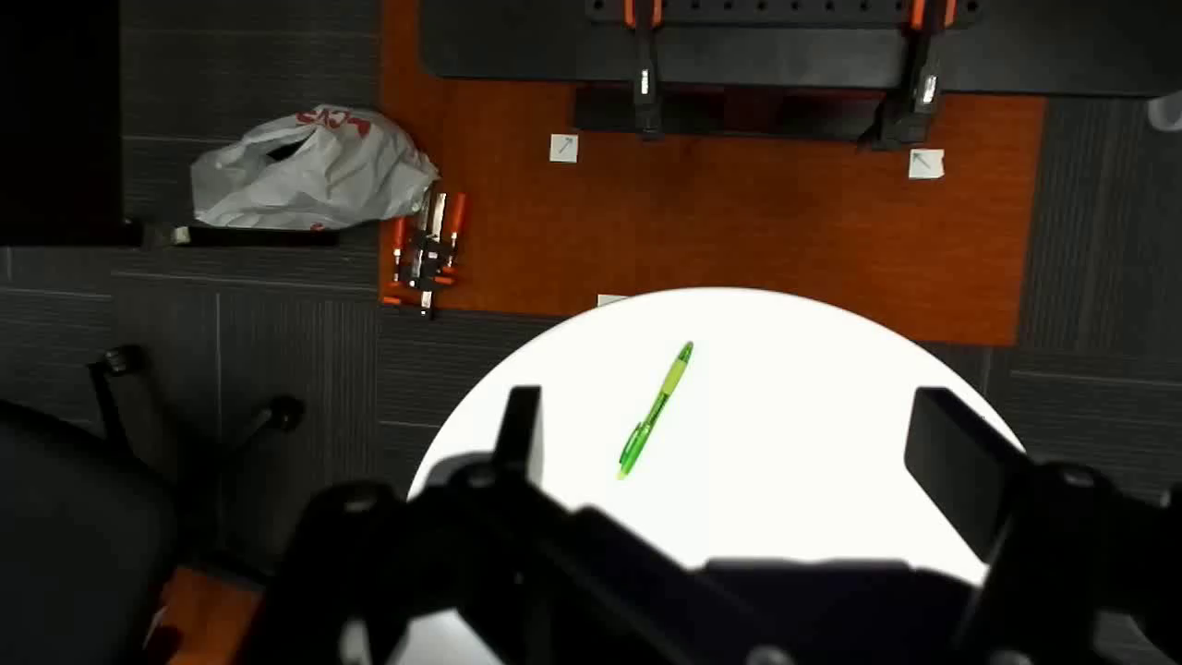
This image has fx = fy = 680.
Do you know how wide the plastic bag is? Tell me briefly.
0.218 m
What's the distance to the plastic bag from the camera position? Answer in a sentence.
The camera is 1.089 m from the plastic bag.
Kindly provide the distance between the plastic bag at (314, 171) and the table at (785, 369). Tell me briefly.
0.852 m
